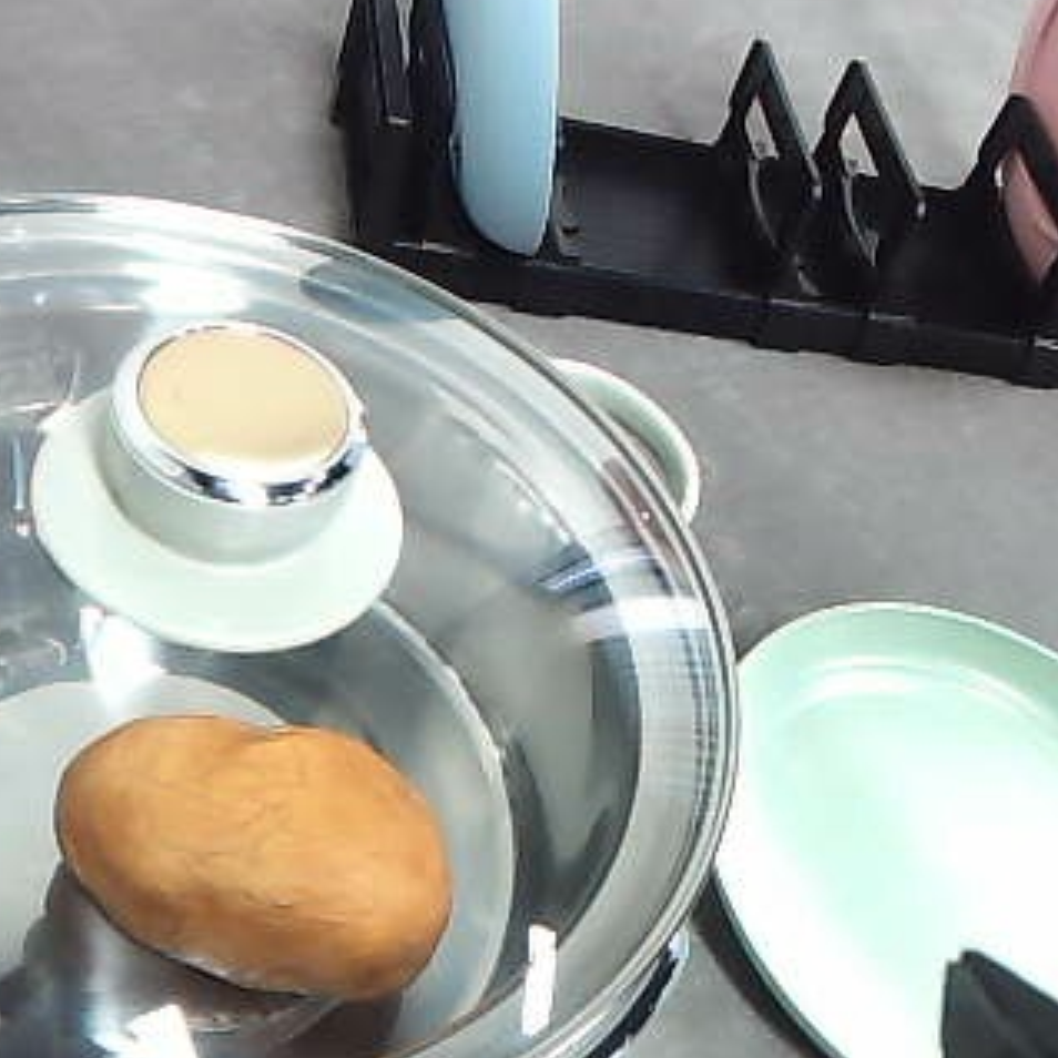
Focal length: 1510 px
### Any idea how wide the potato is in centimetres? Tell me briefly.
The potato measures 5.8 centimeters across.

### how long is the potato actually, not in the image
Measure in centimetres. Answer in a sentence.
The true length of the potato, not its pixel size, is 8.8 centimeters.

### Calculate the distance from the potato located at 267,856 to the curved side handle located at 607,390. Measure in centimetres. Answer in a sentence.
The 3D distance between the potato located at 267,856 and the curved side handle located at 607,390 comes to 17.2 centimeters.

